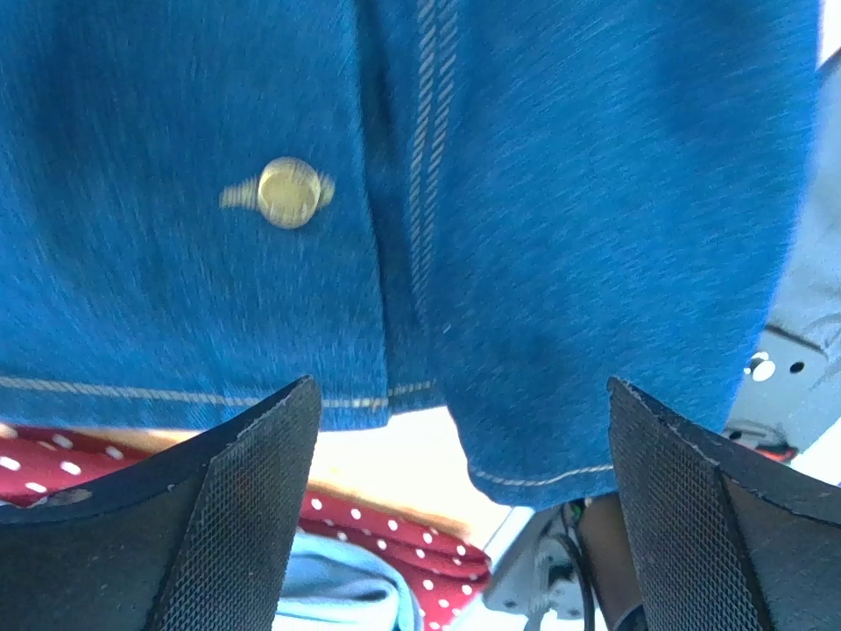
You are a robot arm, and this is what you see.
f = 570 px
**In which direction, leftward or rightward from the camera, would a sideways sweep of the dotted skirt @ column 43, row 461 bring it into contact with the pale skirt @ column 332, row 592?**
Rightward.

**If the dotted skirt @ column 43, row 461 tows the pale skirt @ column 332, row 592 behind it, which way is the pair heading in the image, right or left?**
Left.

